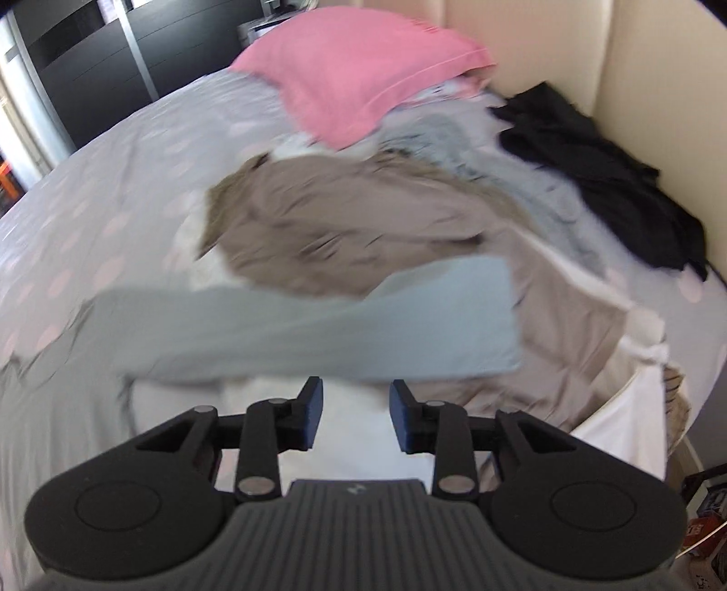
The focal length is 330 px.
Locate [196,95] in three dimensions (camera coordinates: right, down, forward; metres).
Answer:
(-0.588, -0.762, 0.969)

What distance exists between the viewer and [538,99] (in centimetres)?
48.3

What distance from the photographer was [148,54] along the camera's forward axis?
1454mm

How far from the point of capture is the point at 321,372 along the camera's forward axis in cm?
25.4

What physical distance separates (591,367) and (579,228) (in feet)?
0.695

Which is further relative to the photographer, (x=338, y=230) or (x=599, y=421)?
(x=338, y=230)

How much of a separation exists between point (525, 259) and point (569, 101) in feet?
1.482

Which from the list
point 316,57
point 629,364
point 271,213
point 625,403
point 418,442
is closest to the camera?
point 418,442

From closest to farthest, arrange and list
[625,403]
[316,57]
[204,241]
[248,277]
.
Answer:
[625,403]
[248,277]
[204,241]
[316,57]

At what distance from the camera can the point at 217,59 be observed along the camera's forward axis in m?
1.725

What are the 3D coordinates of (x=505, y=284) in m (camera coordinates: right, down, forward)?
(0.119, -0.017, 0.258)

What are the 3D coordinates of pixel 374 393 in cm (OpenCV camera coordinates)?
(1.2, 6.3, 23.9)

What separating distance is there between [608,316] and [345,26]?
80.3 centimetres

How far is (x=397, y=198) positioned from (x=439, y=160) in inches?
6.84

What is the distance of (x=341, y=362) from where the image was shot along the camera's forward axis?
0.254m

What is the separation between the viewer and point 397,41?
561 mm

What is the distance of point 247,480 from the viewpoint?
57 mm

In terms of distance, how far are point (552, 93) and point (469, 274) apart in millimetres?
464

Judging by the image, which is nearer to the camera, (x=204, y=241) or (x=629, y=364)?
(x=629, y=364)

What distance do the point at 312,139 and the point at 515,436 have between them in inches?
25.47

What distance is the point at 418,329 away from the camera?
25.0 centimetres

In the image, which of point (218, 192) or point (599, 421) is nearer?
point (599, 421)

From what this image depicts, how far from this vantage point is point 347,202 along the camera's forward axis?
0.344 metres
